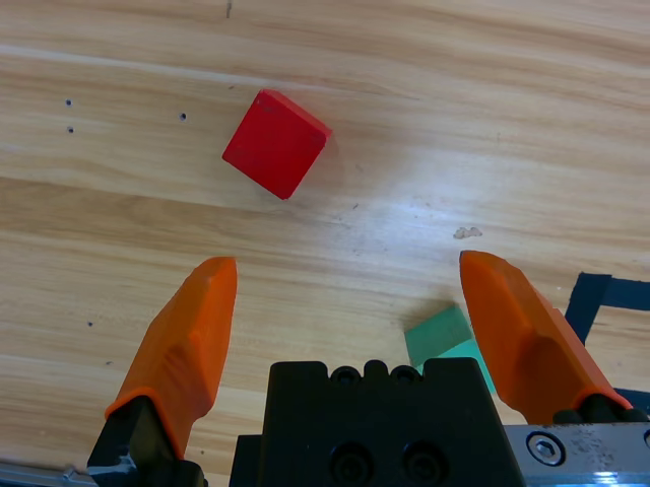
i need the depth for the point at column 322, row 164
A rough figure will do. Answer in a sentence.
The point at column 322, row 164 sits about 9 inches away.

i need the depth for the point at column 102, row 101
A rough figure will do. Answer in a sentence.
The point at column 102, row 101 sits about 9 inches away.

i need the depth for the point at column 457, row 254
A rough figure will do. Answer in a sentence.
The point at column 457, row 254 sits about 10 inches away.

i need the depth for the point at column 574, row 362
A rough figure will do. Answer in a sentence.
The point at column 574, row 362 sits about 3 inches away.

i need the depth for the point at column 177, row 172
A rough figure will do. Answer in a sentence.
The point at column 177, row 172 sits about 10 inches away.

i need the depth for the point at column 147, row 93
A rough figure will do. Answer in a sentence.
The point at column 147, row 93 sits about 9 inches away.

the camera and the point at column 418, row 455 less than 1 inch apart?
No.

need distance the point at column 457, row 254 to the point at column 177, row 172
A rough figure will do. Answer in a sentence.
I get 7 inches.

